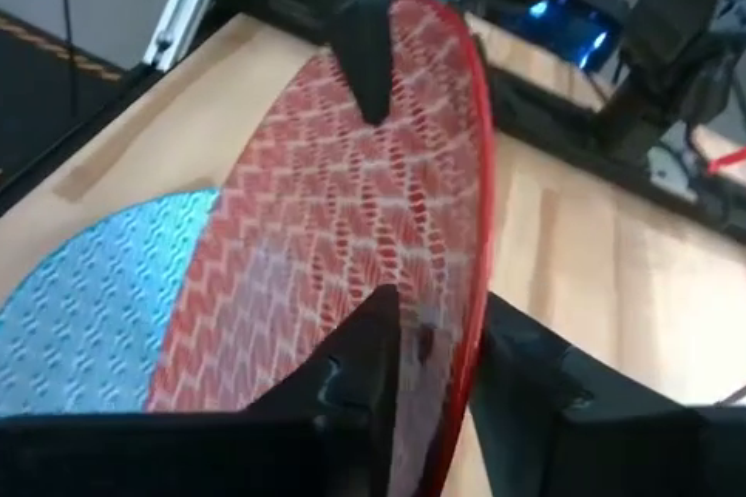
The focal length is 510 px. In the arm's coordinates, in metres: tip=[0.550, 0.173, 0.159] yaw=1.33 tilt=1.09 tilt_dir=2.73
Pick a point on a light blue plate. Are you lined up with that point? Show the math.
Light blue plate: pixel (67, 354)
Going straight down, the gripper lands at: (310, 481)
Offset right in the picture ≈ -0.112 m
Offset up in the picture ≈ 0.037 m
Picture right, in the arm's axes = (cos(yaw), sin(yaw)) = (cos(1.33), sin(1.33)) = (0.238, 0.971)
Picture up, in the arm's axes = (-sin(yaw), cos(yaw)) = (-0.971, 0.238)
Move = offset right × picture right + offset up × picture up = -0.112 × (0.238, 0.971) + 0.037 × (-0.971, 0.238) = (-0.063, -0.100) m
Goal = tip + move = (0.550, 0.173) + (-0.063, -0.100) = (0.487, 0.073) m
Distance to move = √((-0.063)² + (-0.100)²) = 0.118 m
Lined up (within 0.02 m)? 0.118 ≥ 0.02, so no
